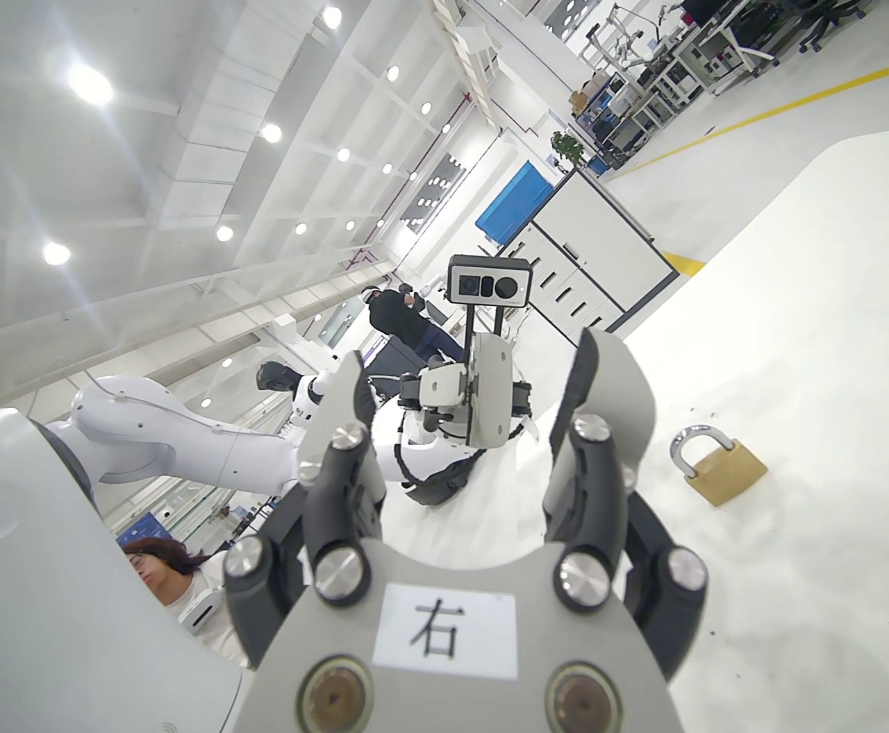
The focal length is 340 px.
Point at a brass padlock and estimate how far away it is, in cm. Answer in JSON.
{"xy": [730, 469], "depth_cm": 22.0}
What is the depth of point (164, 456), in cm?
41.6
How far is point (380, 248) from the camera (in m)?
6.039
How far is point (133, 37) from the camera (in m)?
1.947
